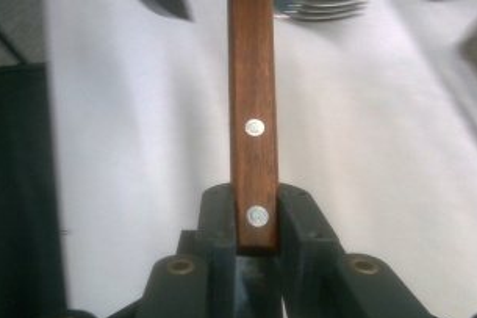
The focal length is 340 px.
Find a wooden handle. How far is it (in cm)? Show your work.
Location: (254, 169)
Endpoints: (230, 128), (275, 126)
Apparent size = sqrt((275 - 230)^2 + (128 - 126)^2) = 45 px
Actual size: about 1.2 cm
Distance = focal length * actual size / apparent size = 340 * 1.2 / 45 = 9.1 cm
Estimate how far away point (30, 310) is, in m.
0.173
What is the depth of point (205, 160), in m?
0.172
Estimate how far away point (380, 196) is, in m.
0.170
